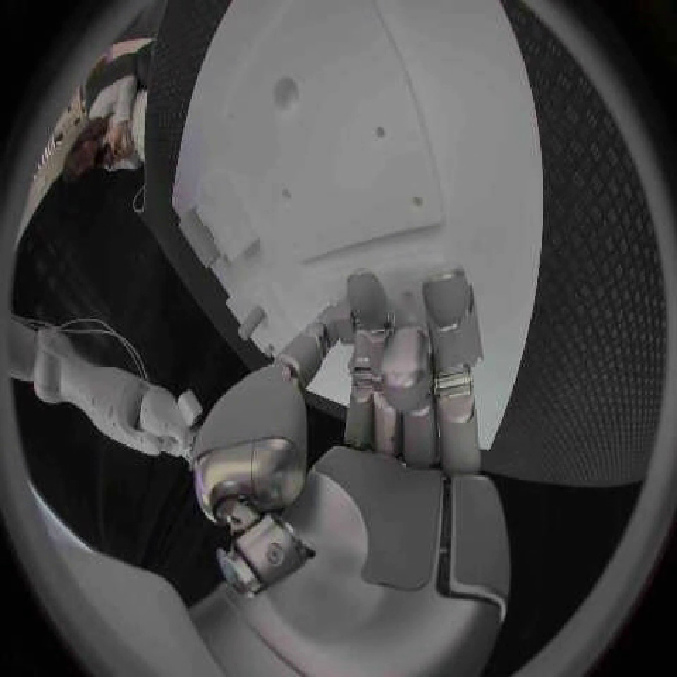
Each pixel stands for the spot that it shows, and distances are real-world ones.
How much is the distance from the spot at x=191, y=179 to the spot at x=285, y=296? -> 15.3 cm
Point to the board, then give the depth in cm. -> x=353, y=157, 7.3 cm
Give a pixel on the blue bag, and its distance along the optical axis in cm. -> not visible
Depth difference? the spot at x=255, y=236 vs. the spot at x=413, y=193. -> 7.5 cm
